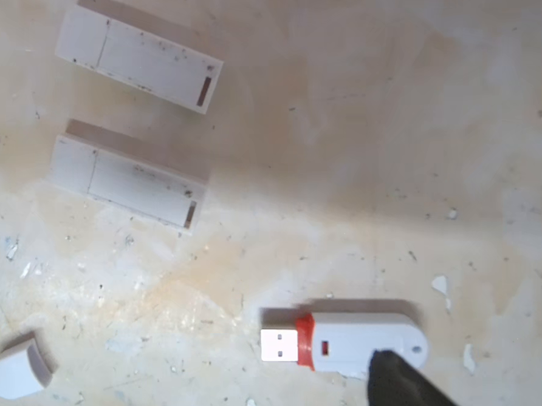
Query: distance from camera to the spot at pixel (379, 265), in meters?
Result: Around 0.16 meters
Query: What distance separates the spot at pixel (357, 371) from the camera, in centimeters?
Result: Around 16 centimeters
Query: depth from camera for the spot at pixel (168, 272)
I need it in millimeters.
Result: Around 154 millimeters
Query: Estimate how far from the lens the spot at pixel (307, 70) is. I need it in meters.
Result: Around 0.14 meters
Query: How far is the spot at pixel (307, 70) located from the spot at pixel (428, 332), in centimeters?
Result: Around 10 centimeters
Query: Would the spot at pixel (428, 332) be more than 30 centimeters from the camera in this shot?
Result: No
